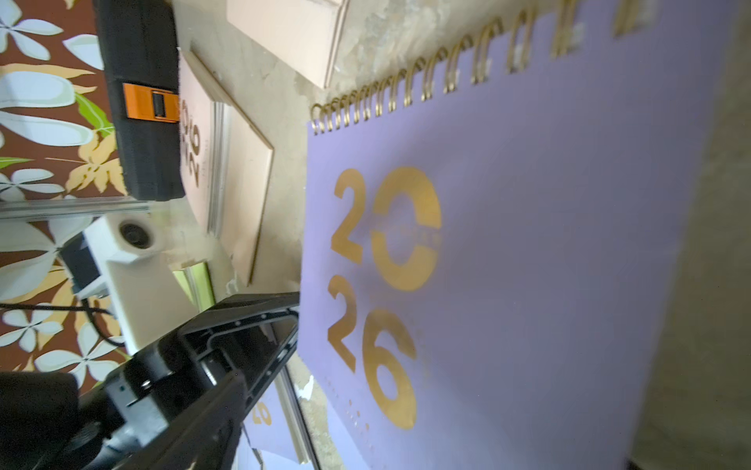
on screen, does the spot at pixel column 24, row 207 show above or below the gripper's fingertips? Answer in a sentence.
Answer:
The spot at pixel column 24, row 207 appears above the gripper's fingertips in the image.
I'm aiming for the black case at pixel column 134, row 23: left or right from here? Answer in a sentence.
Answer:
To reach the black case, the hand has to go left.
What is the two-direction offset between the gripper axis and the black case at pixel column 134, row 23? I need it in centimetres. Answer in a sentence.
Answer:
To center the black case at pixel column 134, row 23 on the tool axis, the gripper moves 28.1 cm left and 15.5 cm up.
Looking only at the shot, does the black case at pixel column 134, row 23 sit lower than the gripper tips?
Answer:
No.
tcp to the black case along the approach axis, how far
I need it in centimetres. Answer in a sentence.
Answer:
Measured along the approach axis, the fingertips are short of the black case by 30.9 cm.
